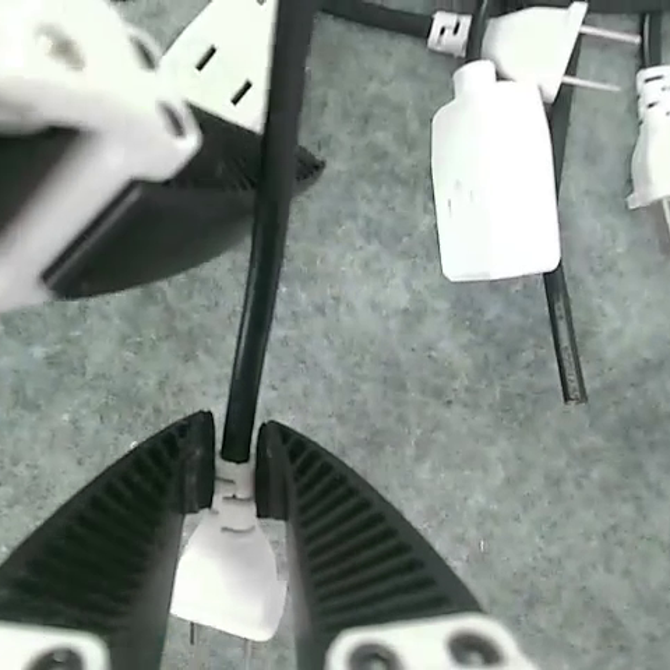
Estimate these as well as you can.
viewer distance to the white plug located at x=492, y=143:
16 centimeters
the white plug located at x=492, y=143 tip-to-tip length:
6 centimeters
